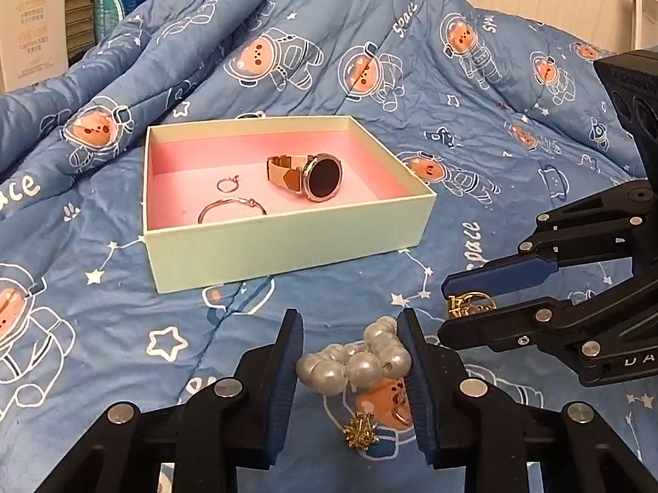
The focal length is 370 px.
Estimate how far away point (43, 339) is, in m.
0.139
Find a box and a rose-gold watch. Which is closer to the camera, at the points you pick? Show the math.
Box: pixel (380, 209), depth ≈ 24.2 cm
Rose-gold watch: pixel (314, 177), depth ≈ 29.7 cm
Comparison: 24.2 < 29.7
Answer: box
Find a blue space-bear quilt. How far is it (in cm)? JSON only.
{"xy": [532, 134], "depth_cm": 55.8}
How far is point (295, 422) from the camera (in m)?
0.155
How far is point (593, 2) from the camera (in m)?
1.008
